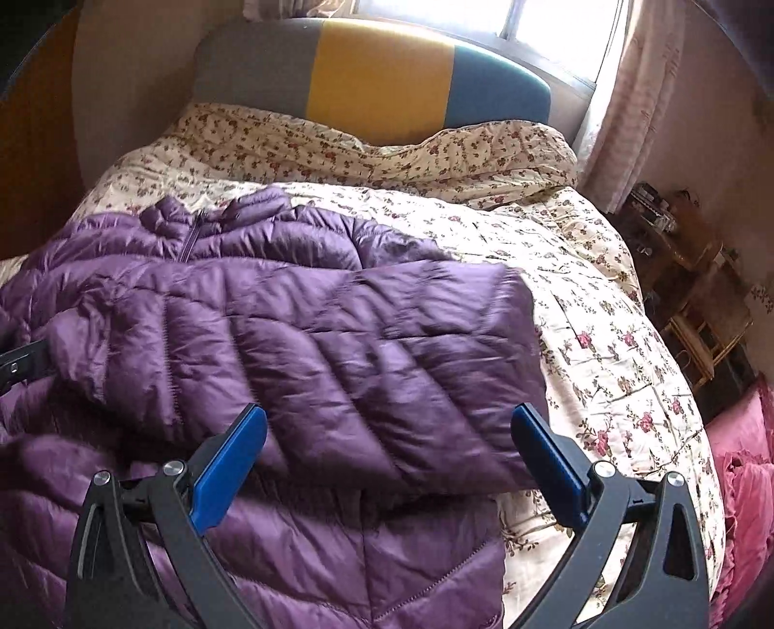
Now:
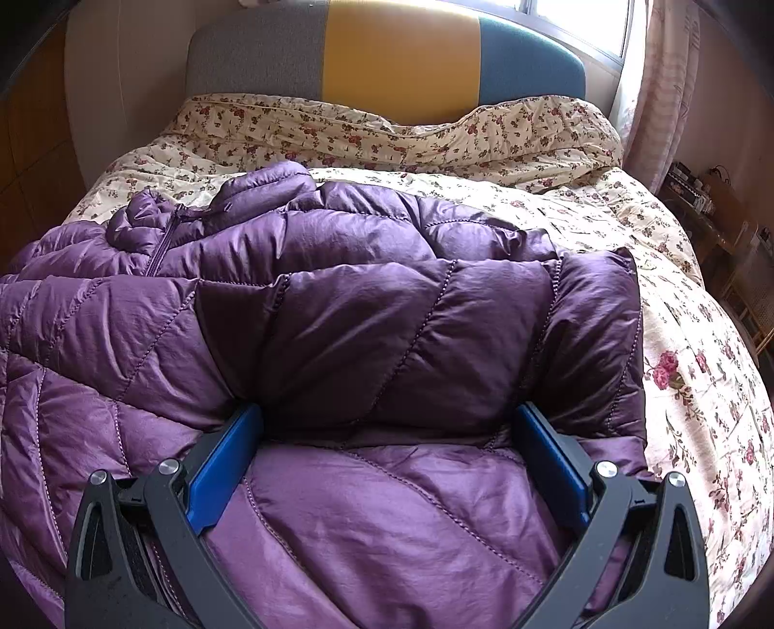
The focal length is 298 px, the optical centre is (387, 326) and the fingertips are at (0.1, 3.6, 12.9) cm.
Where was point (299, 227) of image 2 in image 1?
[281, 230]
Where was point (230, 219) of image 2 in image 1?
[238, 223]
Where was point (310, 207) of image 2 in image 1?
[287, 219]
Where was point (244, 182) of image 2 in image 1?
[246, 200]
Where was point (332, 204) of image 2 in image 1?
[301, 219]
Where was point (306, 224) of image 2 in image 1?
[285, 229]
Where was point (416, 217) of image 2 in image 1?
[349, 232]
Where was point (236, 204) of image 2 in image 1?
[242, 214]
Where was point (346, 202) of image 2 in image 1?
[309, 218]
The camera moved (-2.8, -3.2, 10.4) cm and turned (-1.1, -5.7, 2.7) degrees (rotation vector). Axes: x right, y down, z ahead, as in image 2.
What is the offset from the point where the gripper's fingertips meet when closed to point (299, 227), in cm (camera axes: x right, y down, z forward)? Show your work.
Same point in image 1: (281, 230)
Lens distortion: too large to triangulate
Depth by eye ≈ 13.6 cm
Right of the camera ≈ -4.4 cm
Down from the camera ≈ -4.9 cm
From the fingertips = (right, down, depth) - fingertips = (-4.4, -4.9, 13.6) - (0.1, 3.6, 12.9) = (-4.5, -8.5, 0.7) cm
Between the fingers? no
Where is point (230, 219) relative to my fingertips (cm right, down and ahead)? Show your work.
Same point in image 1: (238, 223)
Lens distortion: too large to triangulate
Depth by eye ≈ 14.9 cm
Right of the camera ≈ -9.2 cm
Down from the camera ≈ -6.3 cm
From the fingertips = (right, down, depth) - fingertips = (-9.2, -6.3, 14.9) - (0.1, 3.6, 12.9) = (-9.3, -9.9, 2.0) cm
Between the fingers? no
